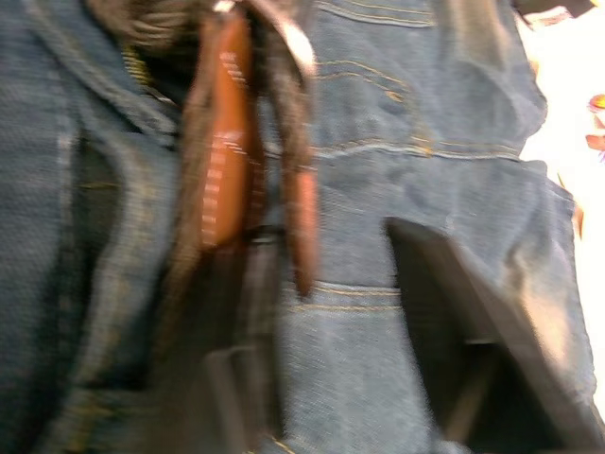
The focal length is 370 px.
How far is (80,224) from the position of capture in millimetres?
86

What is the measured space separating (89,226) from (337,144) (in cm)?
10.0

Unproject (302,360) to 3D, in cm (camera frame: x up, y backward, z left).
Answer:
(-4.5, -12.1, 0.0)

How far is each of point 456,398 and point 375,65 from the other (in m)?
0.16

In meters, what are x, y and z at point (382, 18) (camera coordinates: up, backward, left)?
(0.114, -0.204, -0.044)

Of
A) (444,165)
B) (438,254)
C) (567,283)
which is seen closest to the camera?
(438,254)

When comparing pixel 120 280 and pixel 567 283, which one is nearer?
pixel 120 280

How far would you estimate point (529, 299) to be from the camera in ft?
0.87

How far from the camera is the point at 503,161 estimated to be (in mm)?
239

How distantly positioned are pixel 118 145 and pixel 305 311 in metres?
0.08

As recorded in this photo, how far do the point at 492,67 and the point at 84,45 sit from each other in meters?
0.25

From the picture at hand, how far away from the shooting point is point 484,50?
25.3 centimetres

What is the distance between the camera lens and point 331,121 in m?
0.16

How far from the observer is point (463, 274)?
2.78 inches

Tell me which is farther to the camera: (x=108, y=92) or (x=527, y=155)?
(x=527, y=155)

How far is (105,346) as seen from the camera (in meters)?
0.08

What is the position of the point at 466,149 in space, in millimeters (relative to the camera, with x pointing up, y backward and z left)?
(46, -229, -102)

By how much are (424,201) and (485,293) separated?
131mm

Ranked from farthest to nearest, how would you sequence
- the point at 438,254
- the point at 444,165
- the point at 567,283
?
the point at 567,283
the point at 444,165
the point at 438,254

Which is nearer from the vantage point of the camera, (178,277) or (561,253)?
(178,277)

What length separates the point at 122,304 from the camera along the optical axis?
0.08m

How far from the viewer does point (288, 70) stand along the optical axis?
0.09 metres

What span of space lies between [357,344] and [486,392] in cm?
8.0
